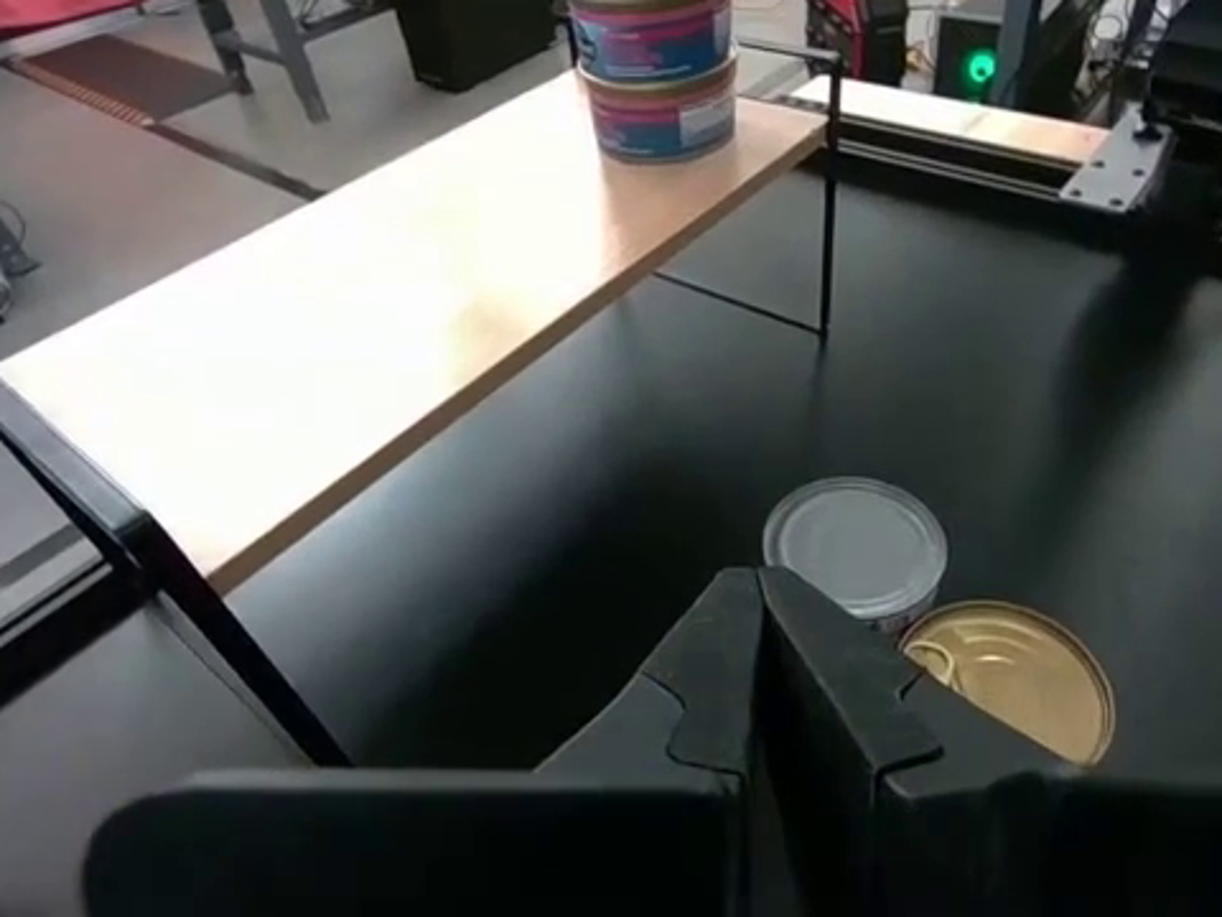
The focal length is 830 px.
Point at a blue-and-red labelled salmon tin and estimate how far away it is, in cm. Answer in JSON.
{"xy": [645, 39], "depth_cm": 39.7}
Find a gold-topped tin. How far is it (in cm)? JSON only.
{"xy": [991, 648], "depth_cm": 35.1}
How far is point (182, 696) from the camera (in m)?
0.409
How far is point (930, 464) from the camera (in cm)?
47.4
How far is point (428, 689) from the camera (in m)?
0.400
